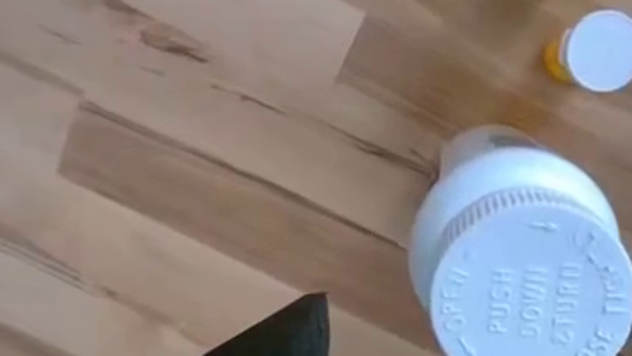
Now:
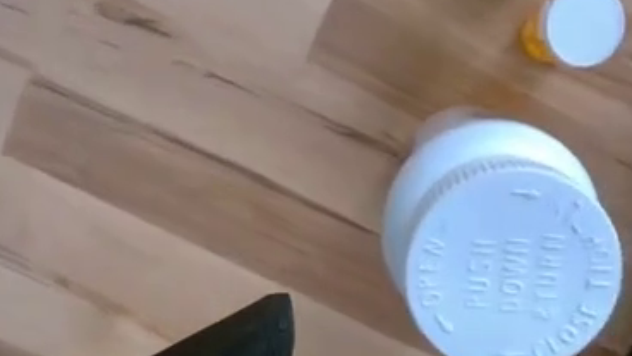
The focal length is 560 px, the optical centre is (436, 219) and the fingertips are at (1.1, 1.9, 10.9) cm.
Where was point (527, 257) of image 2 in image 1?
[546, 285]
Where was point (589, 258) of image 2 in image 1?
[605, 286]
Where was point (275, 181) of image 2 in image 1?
[307, 198]
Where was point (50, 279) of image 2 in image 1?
[100, 291]
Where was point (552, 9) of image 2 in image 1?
[572, 37]
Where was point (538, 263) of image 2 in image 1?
[556, 291]
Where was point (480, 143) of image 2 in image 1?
[504, 174]
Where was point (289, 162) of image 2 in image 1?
[319, 179]
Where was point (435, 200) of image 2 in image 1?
[459, 233]
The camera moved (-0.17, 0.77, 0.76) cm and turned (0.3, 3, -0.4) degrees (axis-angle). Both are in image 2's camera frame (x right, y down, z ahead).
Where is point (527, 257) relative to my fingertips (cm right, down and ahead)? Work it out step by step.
Match in image 1: (546, 285)
Lens distortion: small
With the camera's turn undone = (546, 285) rotated by (-0.3, -3, 0.4) degrees = (515, 288)
Shift in y = 288 - 257 = 31 px
Pixels from centre = 288 - 219 = 69 px
Depth = (focal length * move down - pixels from centre * move ahead) / shift = (560 * 0.77 - 69 * 0.76) / 31 = (431.2 - 52.44) / 31 = 378.76 / 31 = 12.2 cm
Right of the camera = (x - centre x) * depth / focal length = (527 - 436) * 12.2 / 560 = 2.0 cm
Down from the camera = (y - centre y) * depth / focal length = (257 - 219) * 12.2 / 560 = 0.8 cm
From the fingertips = (right, down, depth) - fingertips = (2.0, 0.8, 12.2) - (1.1, 1.9, 10.9) = (0.9, -1.1, 1.3) cm
Between the fingers? no
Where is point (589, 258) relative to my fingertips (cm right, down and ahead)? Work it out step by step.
Match in image 1: (605, 286)
Lens distortion: small
With the camera's turn undone = (605, 286) rotated by (-0.3, -3, 0.4) degrees = (573, 289)
Shift in y = 289 - 258 = 31 px
Pixels from centre = 289 - 219 = 70 px
Depth = (focal length * move down - pixels from centre * move ahead) / shift = (560 * 0.77 - 70 * 0.76) / 31 = (431.2 - 53.2) / 31 = 378 / 31 = 12.2 cm
Right of the camera = (x - centre x) * depth / focal length = (589 - 436) * 12.2 / 560 = 3.3 cm
Down from the camera = (y - centre y) * depth / focal length = (258 - 219) * 12.2 / 560 = 0.8 cm
From the fingertips = (right, down, depth) - fingertips = (3.3, 0.8, 12.2) - (1.1, 1.9, 10.9) = (2.2, -1.1, 1.3) cm
Between the fingers? no
